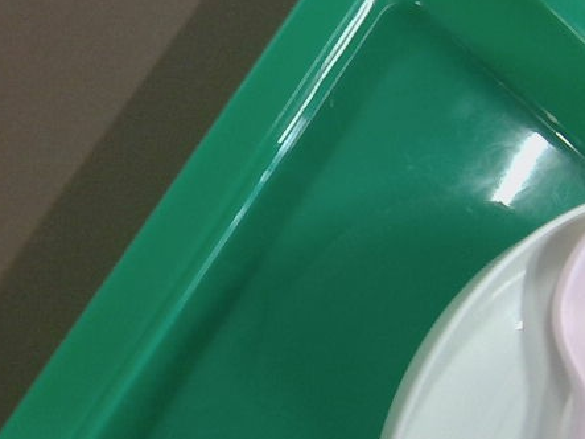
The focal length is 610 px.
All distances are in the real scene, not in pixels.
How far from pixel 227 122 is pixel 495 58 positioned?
0.101 meters

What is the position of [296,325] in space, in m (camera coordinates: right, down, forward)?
(0.001, 0.033, 0.189)

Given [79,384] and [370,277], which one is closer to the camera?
[79,384]

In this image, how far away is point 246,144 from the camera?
155 mm

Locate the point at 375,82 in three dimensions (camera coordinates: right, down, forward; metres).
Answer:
(0.027, -0.044, 0.195)

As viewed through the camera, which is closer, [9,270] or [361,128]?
[9,270]

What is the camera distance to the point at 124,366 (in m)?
0.147

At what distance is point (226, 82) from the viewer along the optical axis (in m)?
0.183

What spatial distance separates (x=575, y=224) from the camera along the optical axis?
0.166 m

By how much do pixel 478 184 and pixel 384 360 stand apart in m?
0.068

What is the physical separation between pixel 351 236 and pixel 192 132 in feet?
0.191

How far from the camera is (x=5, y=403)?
0.166 metres

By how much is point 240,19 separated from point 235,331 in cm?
9.2

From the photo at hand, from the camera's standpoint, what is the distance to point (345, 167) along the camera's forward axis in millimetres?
193

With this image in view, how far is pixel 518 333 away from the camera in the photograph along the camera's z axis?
166mm

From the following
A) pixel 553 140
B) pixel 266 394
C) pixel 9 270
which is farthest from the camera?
pixel 553 140

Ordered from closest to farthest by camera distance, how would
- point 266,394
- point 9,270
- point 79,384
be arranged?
point 79,384, point 9,270, point 266,394

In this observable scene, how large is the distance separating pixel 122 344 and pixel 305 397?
68mm

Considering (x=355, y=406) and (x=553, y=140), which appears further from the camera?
(x=553, y=140)

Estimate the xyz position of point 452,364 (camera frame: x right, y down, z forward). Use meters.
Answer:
(0.043, 0.039, 0.161)

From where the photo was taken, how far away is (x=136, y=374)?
175 mm

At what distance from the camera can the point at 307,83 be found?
0.160 metres

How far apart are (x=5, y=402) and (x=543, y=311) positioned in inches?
5.80
